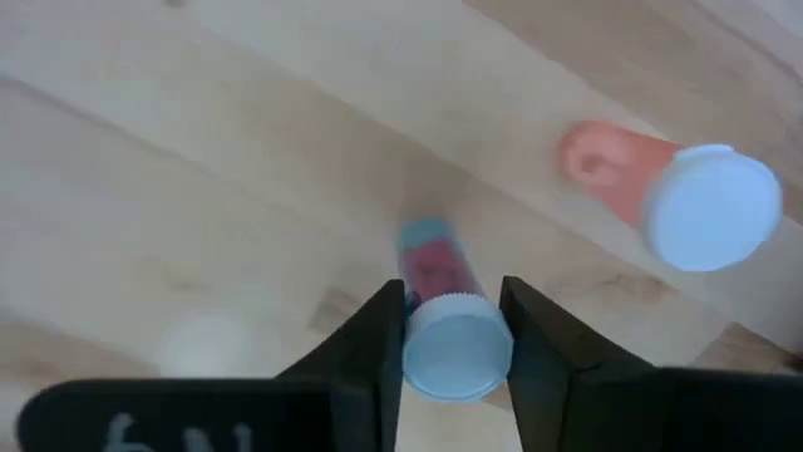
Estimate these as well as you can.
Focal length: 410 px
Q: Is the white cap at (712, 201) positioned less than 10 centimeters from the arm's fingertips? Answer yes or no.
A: yes
